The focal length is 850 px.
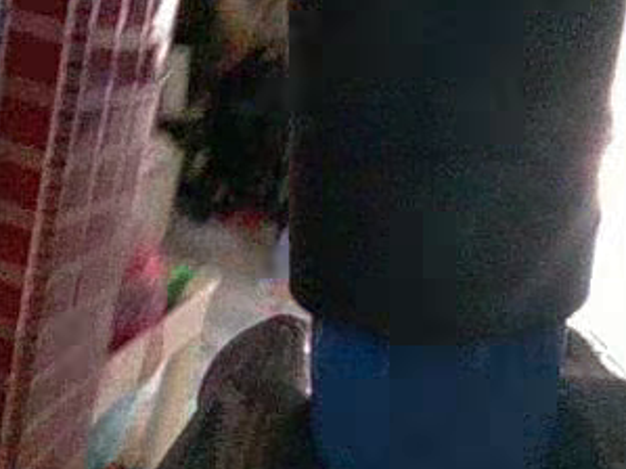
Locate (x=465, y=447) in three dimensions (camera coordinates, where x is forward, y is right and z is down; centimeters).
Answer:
(6.5, 1.2, 1.6)

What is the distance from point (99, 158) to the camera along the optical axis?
0.712m

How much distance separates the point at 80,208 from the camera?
0.703m

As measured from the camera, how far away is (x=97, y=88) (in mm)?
667

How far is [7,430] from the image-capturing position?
0.715 meters

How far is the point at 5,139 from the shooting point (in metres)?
0.647

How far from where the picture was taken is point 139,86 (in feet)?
2.460

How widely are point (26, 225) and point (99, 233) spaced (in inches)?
4.23

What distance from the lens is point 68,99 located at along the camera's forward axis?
0.633 meters

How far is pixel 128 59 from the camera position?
2.334 feet

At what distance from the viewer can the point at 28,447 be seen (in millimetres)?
746

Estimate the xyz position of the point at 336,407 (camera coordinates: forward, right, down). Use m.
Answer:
(0.068, 0.002, 0.014)

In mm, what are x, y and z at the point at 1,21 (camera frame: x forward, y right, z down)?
(626, -222, -150)
